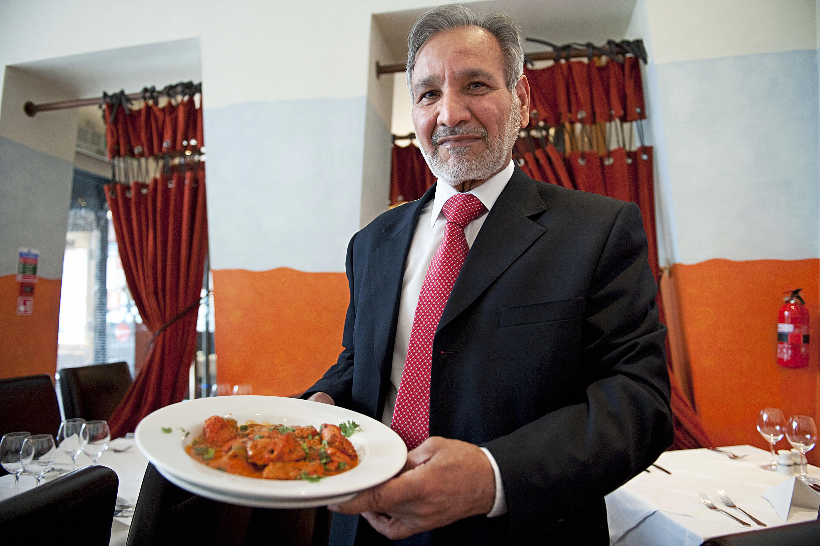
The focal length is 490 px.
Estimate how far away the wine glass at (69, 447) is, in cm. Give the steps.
Endpoints: (78, 418), (72, 470)
Real size ≈ 17.6 cm
Size in the image = √((78 - 72)² + (470 - 418)²) = 52 px
Depth = focal length · real size / size in the image = 490 · 17.6 / 52 = 165.8 cm
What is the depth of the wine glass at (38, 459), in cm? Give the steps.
Endpoints: (38, 434), (38, 485)
Real size ≈ 15.1 cm
Size in the image = 485 - 434 = 51 px
Depth = focal length · real size / size in the image = 490 · 15.1 / 51 = 145.1 cm
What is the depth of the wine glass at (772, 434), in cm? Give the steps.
Endpoints: (771, 407), (771, 469)
Real size ≈ 21.3 cm
Size in the image = 469 - 407 = 62 px
Depth = focal length · real size / size in the image = 490 · 21.3 / 62 = 168.3 cm
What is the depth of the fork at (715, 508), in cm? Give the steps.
Endpoints: (699, 493), (748, 526)
Real size ≈ 16.6 cm
Size in the image = √((748 - 699)² + (526 - 493)²) = 59 px
Depth = focal length · real size / size in the image = 490 · 16.6 / 59 = 137.9 cm
